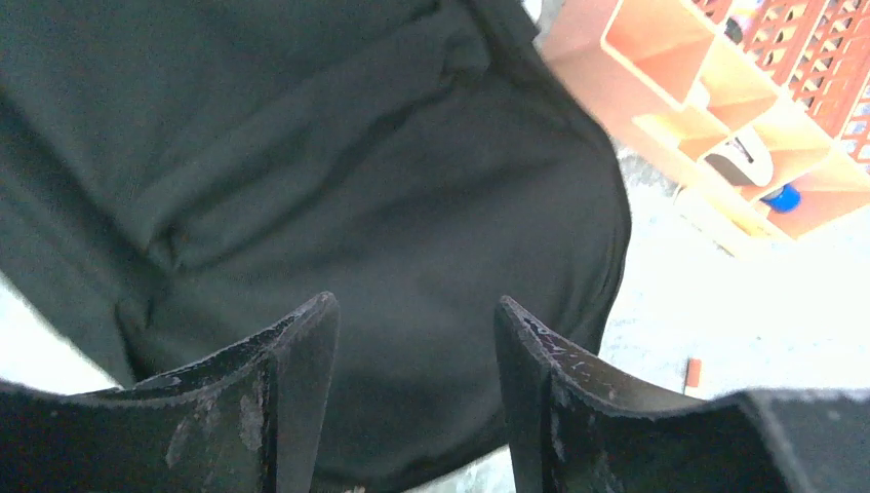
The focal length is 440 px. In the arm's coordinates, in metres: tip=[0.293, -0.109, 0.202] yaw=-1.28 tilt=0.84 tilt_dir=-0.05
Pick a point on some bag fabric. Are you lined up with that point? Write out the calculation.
Bag fabric: pixel (267, 153)
Spot straight below the gripper: (352, 257)
Error right in the image ≈ -0.046 m
Error up in the image ≈ 0.056 m
Image right, in the arm's axes = (cos(yaw), sin(yaw)) = (cos(-1.28), sin(-1.28)) = (0.287, -0.958)
Image up, in the arm's axes = (-sin(yaw), cos(yaw)) = (0.958, 0.287)
Move = error right * image right + error up * image up = -0.046 * (0.287, -0.958) + 0.056 * (0.958, 0.287) = (0.040, 0.060) m
New position = tip + move = (0.293, -0.109) + (0.040, 0.060) = (0.333, -0.049) m
Length of the move = sqrt(0.040^2 + 0.060^2) = 0.072 m
Lined up (within 0.02 m)? 0.072 >= 0.02, so no
